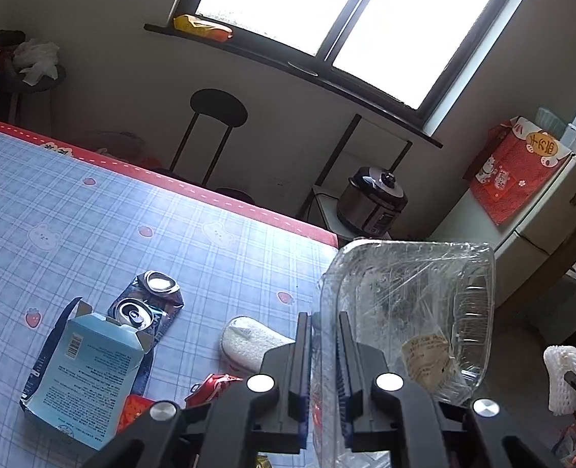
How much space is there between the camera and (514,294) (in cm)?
157.8

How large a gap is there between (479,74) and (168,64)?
1.525m

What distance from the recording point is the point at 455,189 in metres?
1.753

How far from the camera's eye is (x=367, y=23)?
1.233 m

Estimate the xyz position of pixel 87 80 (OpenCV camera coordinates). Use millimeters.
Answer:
(-917, -686, 1068)

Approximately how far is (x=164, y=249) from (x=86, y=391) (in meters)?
0.285

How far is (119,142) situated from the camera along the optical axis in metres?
1.267

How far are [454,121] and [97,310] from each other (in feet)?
5.780

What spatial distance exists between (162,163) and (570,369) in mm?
1641

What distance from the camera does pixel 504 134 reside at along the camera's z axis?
4.553ft

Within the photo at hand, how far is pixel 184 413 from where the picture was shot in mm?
66

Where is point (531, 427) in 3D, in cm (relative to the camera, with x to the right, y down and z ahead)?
(172.0, 139.5, 140.8)

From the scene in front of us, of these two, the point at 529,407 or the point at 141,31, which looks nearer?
the point at 141,31

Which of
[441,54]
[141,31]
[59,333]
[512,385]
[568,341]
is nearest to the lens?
[59,333]

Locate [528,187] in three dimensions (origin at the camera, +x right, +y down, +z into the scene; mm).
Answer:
(1168, -244, 1197)

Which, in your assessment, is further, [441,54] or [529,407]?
[529,407]

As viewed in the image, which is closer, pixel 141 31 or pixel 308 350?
pixel 308 350

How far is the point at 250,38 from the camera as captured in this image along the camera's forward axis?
3.971 feet

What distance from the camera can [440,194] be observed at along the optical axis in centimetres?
177.4

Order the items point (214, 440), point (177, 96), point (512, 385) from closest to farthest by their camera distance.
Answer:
1. point (214, 440)
2. point (177, 96)
3. point (512, 385)

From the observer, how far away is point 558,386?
0.310 metres

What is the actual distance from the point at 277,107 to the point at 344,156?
44.1 cm

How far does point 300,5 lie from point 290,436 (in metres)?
1.549
